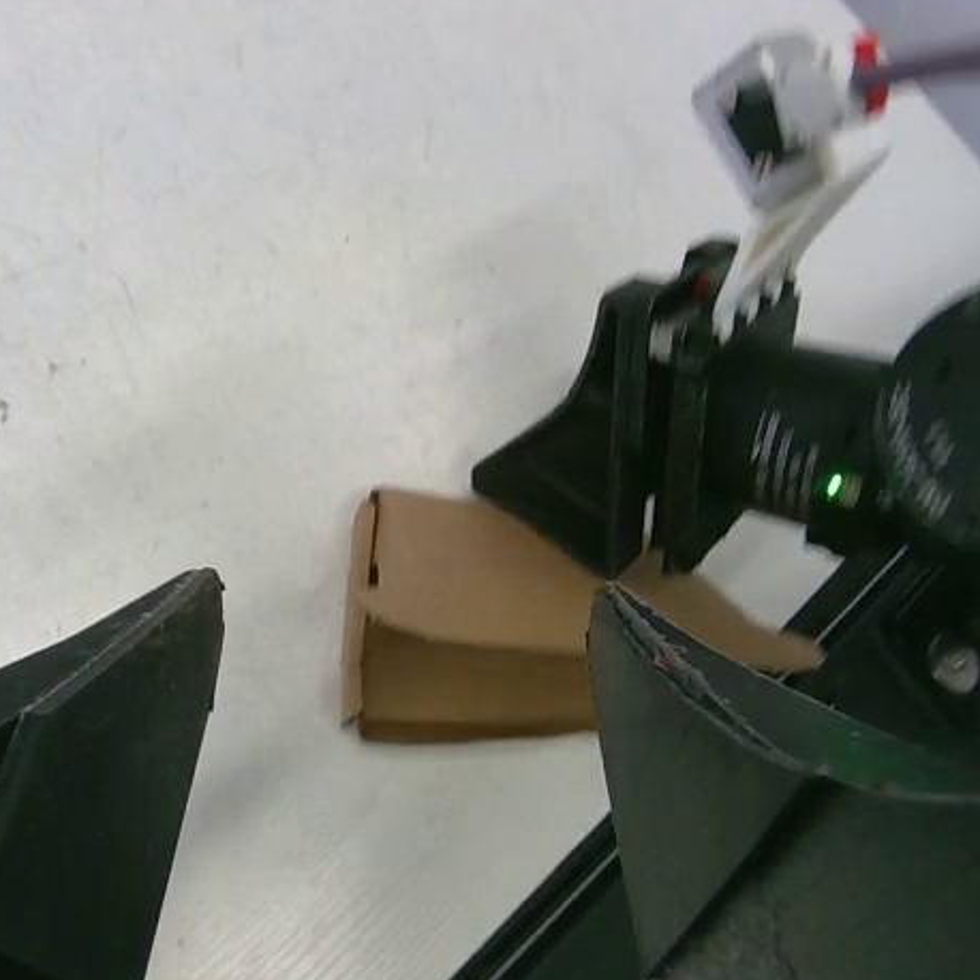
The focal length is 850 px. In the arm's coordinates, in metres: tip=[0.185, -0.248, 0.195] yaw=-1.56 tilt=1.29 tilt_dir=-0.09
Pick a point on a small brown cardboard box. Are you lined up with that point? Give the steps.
Small brown cardboard box: pixel (465, 630)
Spot straight below the gripper: (255, 716)
Offset right in the picture ≈ 0.046 m
Offset up in the picture ≈ 0.018 m
Picture right, in the arm's axes = (cos(yaw), sin(yaw)) = (cos(-1.56), sin(-1.56)) = (0.011, -1.000)
Picture up, in the arm's axes = (-sin(yaw), cos(yaw)) = (1.000, 0.011)
Move = offset right × picture right + offset up × picture up = 0.046 × (0.011, -1.000) + 0.018 × (1.000, 0.011) = (0.019, -0.046) m
Target = tip + move = (0.185, -0.248) + (0.019, -0.046) = (0.204, -0.294) m
Distance to move = √(0.019² + (-0.046)²) = 0.050 m
Lined up (within 0.02 m)? 0.050 ≥ 0.02, so no
